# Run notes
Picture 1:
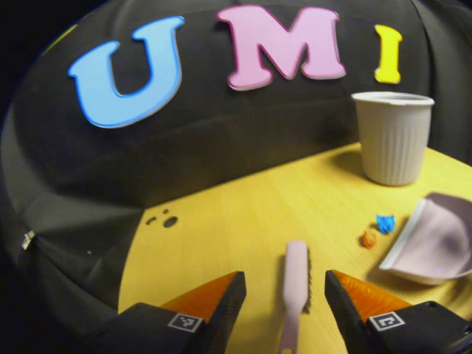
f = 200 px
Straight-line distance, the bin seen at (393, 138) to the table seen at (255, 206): 16 in.
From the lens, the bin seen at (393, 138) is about 13 in away.
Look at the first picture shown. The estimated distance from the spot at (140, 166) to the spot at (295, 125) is 19 in.
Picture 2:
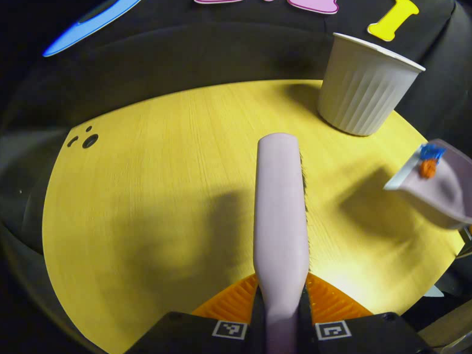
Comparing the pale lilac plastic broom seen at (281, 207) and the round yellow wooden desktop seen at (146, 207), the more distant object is the round yellow wooden desktop.
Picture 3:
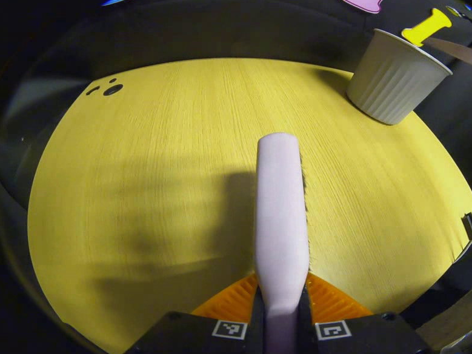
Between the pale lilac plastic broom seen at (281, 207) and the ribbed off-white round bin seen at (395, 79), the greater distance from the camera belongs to the ribbed off-white round bin.
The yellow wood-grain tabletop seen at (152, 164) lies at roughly 9 in from the camera.
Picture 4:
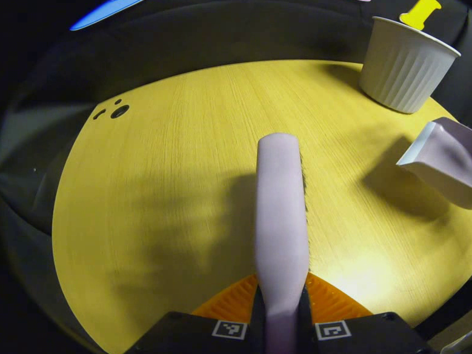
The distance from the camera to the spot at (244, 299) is 4 in.
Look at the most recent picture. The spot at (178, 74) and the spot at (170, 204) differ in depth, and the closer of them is the spot at (170, 204).
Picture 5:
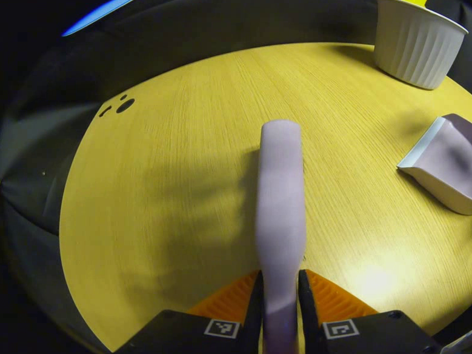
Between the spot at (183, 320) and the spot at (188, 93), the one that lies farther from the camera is the spot at (188, 93).
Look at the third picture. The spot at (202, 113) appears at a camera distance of 12 in.
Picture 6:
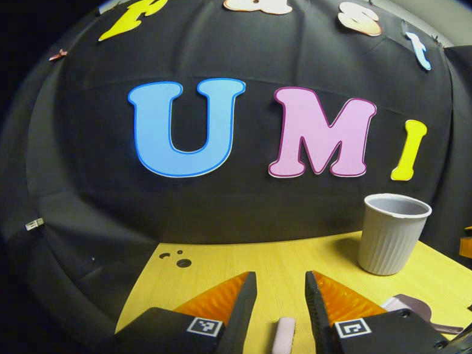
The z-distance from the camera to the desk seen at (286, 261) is 22 in.
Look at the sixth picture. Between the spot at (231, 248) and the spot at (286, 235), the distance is 9 in.
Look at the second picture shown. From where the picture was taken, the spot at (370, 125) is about 13 in away.
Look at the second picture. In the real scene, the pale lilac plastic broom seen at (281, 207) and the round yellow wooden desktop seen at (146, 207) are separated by 9 in, point to point.
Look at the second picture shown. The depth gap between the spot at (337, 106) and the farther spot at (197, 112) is 4 in.
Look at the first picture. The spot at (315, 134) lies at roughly 23 in from the camera.
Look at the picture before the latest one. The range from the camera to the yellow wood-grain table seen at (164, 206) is 9 in.
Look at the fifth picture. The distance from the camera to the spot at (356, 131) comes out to 8 in.
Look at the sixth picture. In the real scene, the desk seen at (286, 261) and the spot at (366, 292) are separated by 11 in, point to point.
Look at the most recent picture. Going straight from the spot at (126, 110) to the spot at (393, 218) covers 31 in.
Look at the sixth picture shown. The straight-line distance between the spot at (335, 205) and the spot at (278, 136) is 13 in.
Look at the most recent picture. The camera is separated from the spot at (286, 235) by 25 in.
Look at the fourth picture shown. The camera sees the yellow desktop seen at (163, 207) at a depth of 9 in.
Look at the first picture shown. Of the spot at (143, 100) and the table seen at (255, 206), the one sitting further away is the table seen at (255, 206).
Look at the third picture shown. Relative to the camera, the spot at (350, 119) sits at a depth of 13 in.
